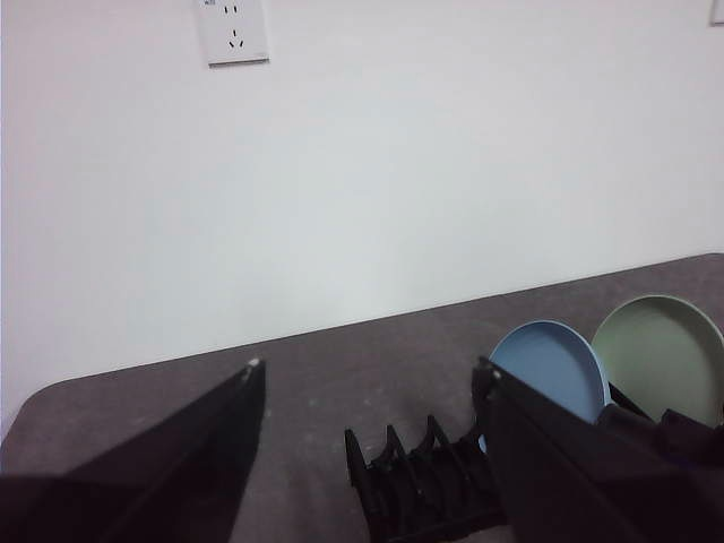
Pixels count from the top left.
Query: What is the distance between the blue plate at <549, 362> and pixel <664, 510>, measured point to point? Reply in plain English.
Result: That's roughly 57.7 centimetres.
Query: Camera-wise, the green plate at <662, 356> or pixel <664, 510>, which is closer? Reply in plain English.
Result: Pixel <664, 510> is closer to the camera.
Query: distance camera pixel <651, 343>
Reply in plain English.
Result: 64.0 centimetres, roughly.
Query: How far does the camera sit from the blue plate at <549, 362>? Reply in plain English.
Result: Estimated at 60.5 centimetres.
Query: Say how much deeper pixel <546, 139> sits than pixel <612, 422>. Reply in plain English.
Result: Looks like 43.3 centimetres.
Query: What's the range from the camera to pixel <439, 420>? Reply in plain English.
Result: About 71.3 centimetres.
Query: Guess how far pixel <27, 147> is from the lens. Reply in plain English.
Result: It's roughly 72.1 centimetres from the lens.
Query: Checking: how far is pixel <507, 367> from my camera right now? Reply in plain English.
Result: 64.5 centimetres or so.
